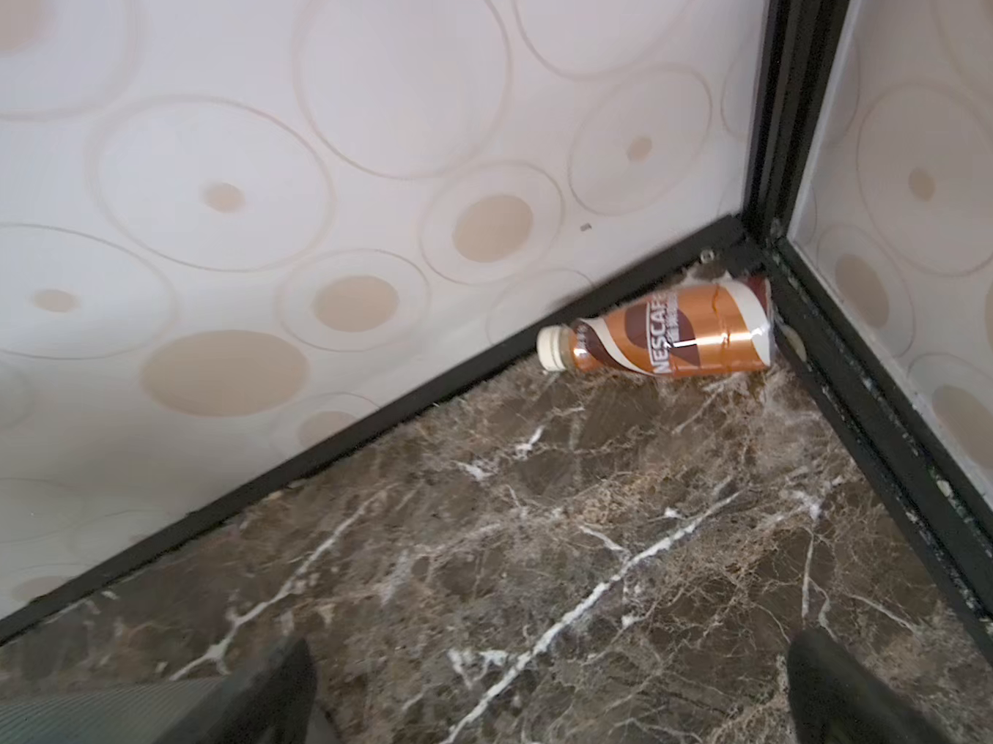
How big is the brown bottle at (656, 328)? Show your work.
Real size ~ 16.4 cm
Endpoints: (537, 336), (773, 322)
Apparent size = sqrt((773 - 537)**2 + (336 - 322)**2) = 236 px
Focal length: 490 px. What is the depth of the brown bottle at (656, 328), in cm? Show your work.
Depth = focal length * real size / apparent size = 490 * 16.4 / 236 = 34.1 cm
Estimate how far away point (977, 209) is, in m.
0.248
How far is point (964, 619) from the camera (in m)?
0.284
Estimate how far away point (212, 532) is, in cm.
44.3
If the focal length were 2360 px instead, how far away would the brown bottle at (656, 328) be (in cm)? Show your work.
Depth = focal length * real size / apparent size = 2360 * 16.4 / 236 = 164.0 cm
